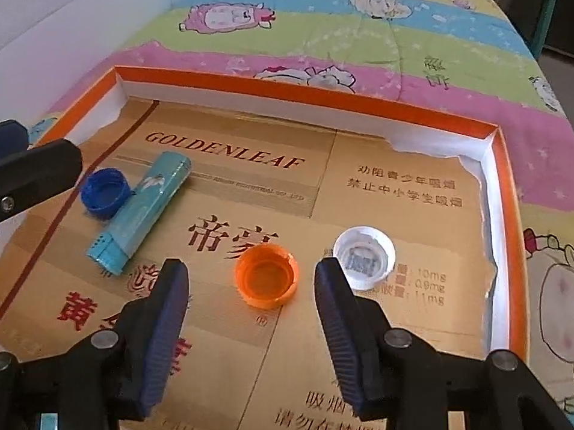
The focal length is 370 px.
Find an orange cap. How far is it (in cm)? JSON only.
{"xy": [266, 272], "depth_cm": 17.9}
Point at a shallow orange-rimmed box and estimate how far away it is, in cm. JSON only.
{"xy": [437, 133], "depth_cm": 23.0}
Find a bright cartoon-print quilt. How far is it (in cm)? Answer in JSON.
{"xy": [343, 30], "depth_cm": 38.7}
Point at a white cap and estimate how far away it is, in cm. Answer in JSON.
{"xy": [363, 250], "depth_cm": 17.4}
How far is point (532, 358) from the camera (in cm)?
13.5
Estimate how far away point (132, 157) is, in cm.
24.8
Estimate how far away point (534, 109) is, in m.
0.28
